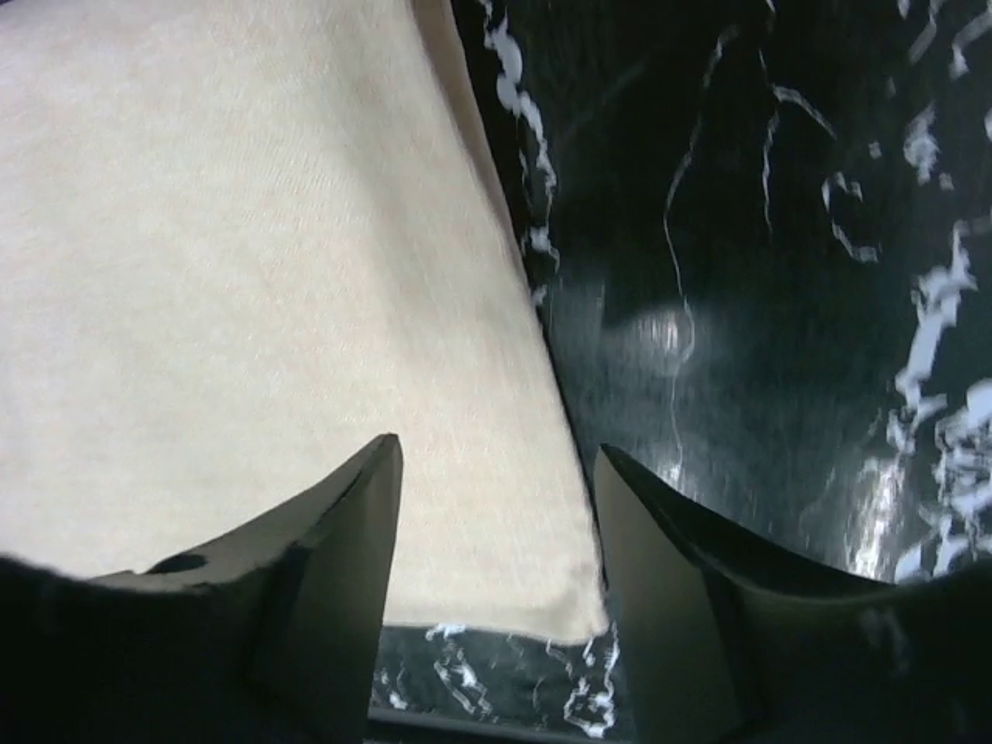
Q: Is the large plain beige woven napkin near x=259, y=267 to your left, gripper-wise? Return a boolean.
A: True
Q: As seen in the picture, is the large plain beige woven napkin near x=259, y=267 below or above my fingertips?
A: Above
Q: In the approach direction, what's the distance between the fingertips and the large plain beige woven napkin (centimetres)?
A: Approximately 6.5 cm
